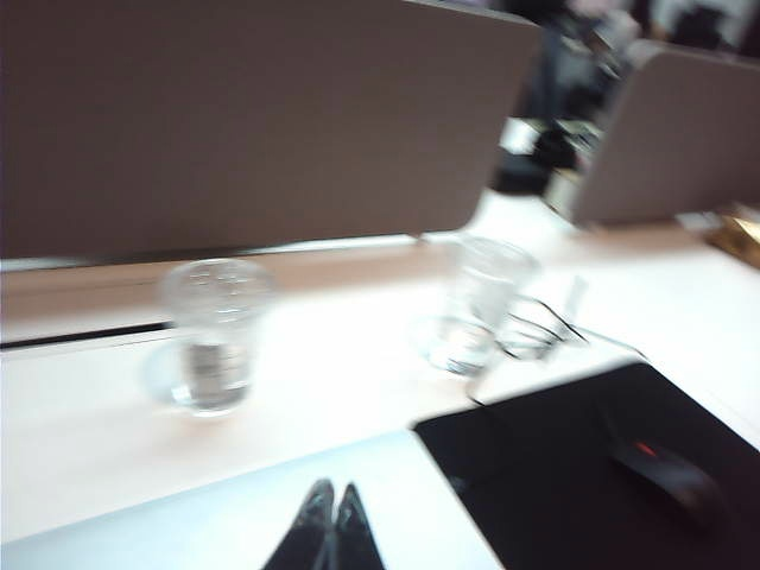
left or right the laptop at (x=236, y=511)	left
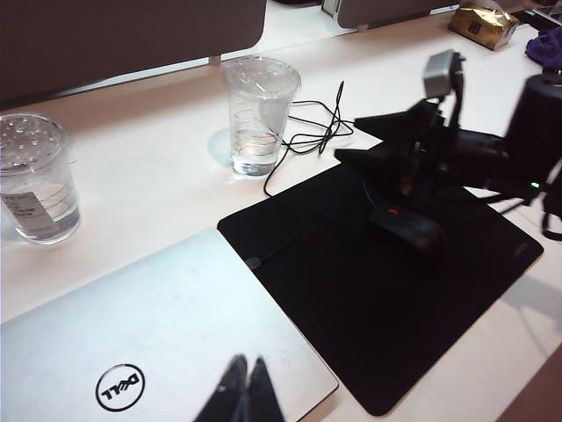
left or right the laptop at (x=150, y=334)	left
